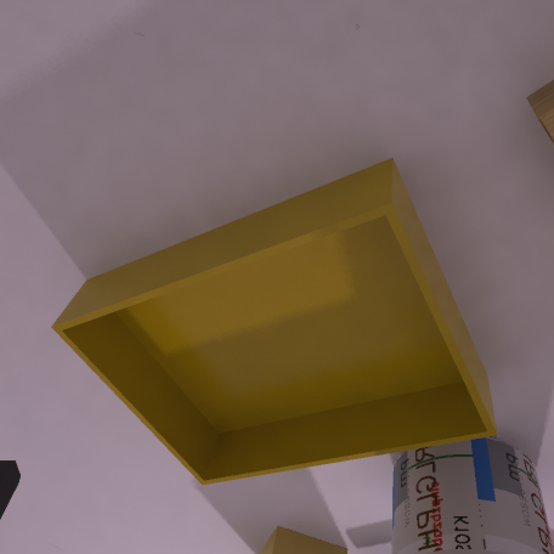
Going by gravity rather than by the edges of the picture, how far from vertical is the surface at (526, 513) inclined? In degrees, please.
About 0 degrees.

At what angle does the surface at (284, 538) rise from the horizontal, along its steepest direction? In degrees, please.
About 90 degrees.

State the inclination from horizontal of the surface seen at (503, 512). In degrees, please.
About 90 degrees.

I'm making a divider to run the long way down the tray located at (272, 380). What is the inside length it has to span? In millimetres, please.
About 129 mm.

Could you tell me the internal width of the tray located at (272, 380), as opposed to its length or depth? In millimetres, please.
About 99 mm.

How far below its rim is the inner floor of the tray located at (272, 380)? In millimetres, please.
About 27 mm.

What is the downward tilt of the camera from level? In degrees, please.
About 52 degrees.

